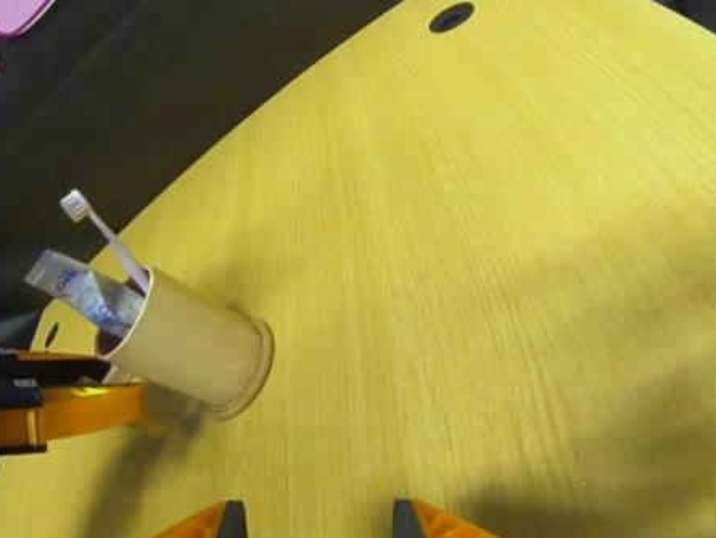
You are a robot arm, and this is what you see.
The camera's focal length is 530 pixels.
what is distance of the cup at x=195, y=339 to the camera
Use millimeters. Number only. 319
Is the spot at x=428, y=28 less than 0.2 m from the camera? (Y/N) N
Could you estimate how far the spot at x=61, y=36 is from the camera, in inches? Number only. 19.1
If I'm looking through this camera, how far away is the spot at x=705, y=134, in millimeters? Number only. 208
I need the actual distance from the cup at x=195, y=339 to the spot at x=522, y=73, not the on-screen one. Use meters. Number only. 0.308
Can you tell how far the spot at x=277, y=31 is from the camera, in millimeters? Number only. 568
